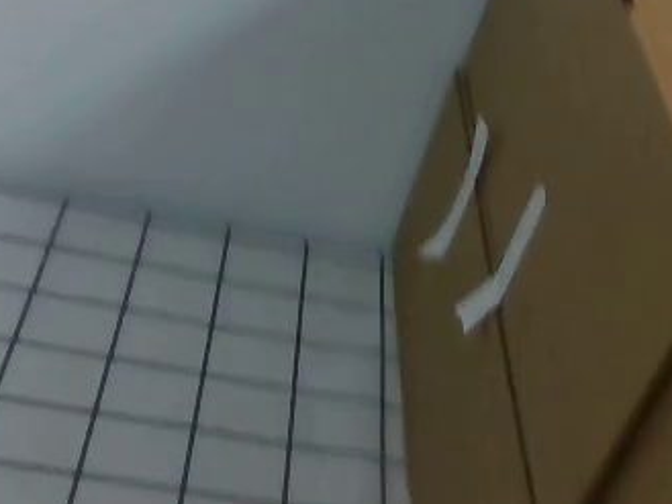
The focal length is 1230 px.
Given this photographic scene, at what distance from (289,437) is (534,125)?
0.212 meters

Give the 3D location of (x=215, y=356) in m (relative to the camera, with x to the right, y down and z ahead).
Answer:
(-0.061, 0.053, 0.636)

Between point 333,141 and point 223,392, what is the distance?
156 millimetres

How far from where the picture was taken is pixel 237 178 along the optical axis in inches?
27.75

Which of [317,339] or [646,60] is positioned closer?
[646,60]

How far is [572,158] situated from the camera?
430 millimetres

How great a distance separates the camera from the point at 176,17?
0.634 m

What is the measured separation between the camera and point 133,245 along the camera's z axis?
688 mm

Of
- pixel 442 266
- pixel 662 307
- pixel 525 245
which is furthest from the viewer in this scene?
pixel 442 266

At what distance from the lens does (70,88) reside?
2.186ft

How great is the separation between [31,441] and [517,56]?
0.277m

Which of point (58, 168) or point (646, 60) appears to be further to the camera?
point (58, 168)

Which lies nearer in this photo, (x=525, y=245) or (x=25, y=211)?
(x=525, y=245)

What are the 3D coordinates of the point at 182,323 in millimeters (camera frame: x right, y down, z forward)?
(-79, 37, 649)

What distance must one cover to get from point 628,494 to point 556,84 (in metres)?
0.167

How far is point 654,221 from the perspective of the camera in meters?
0.360

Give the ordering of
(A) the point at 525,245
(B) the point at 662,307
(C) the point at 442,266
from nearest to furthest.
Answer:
(B) the point at 662,307, (A) the point at 525,245, (C) the point at 442,266

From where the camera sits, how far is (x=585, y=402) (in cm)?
38.4

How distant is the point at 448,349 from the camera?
0.550 meters

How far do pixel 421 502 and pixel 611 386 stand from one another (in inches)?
7.99

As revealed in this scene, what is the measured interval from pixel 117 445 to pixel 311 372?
111 mm

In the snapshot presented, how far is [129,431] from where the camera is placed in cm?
58.6

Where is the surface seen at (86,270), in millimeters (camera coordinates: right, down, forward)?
(-132, 9, 665)
